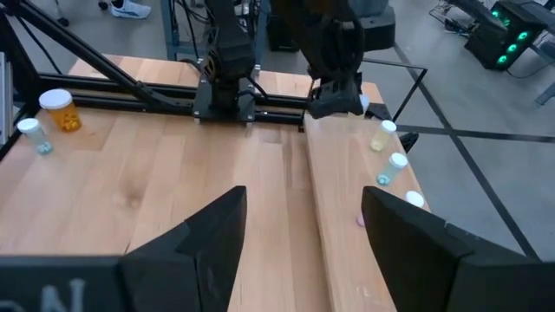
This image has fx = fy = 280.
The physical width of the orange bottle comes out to 0.041 m.
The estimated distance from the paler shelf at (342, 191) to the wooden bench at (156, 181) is 0.313 m.
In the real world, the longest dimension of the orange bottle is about 0.076 m.
